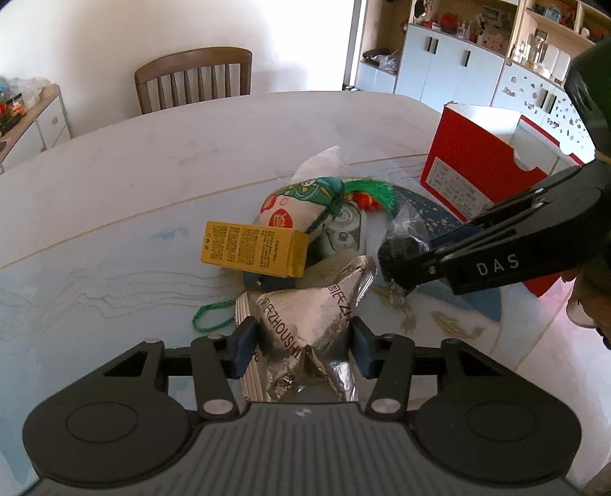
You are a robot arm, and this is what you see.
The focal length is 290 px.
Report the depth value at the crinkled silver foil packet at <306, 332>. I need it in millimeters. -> 128 millimeters.
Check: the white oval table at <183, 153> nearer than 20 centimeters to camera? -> Nope.
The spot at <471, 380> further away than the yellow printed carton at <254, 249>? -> Nope.
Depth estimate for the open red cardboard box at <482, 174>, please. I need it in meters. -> 0.248 meters.
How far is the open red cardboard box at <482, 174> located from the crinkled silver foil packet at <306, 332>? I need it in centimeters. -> 25.2 centimeters.
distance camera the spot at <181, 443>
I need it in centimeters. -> 4.6 centimeters.
